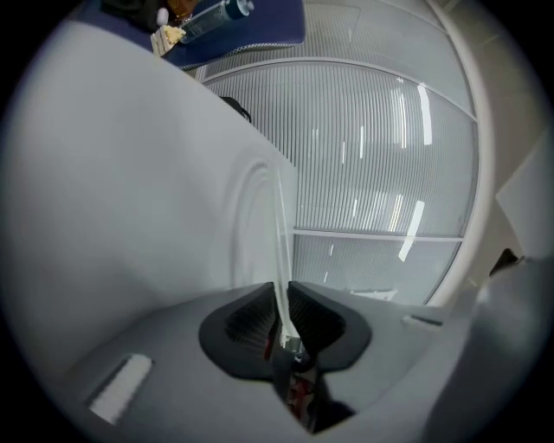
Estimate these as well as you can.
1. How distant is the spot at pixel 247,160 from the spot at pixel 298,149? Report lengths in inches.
roughly 25.4 inches
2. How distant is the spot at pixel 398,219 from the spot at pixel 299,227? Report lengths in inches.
roughly 25.8 inches
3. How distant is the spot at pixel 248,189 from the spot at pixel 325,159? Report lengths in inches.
roughly 25.9 inches
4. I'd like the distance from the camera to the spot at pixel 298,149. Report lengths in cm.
roughly 66.0 centimetres
